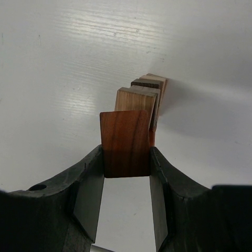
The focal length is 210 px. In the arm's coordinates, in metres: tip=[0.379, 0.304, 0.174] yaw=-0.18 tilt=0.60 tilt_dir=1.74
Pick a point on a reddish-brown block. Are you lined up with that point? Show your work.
Reddish-brown block: pixel (126, 143)
Spot straight below the gripper: (127, 150)
Error right in the image ≈ 0.004 m
Error up in the image ≈ 0.013 m
Image right, in the arm's axes = (cos(yaw), sin(yaw)) = (cos(-0.18), sin(-0.18)) = (0.984, -0.179)
Image up, in the arm's axes = (-sin(yaw), cos(yaw)) = (0.179, 0.984)
Move = error right · image right + error up · image up = 0.004 · (0.984, -0.179) + 0.013 · (0.179, 0.984) = (0.006, 0.012) m
Goal = tip + move = (0.379, 0.304) + (0.006, 0.012) = (0.385, 0.316) m
Length of the move = √(0.006² + 0.012²) = 0.013 m
Lined up (within 0.02 m)? 0.013 < 0.02, so yes
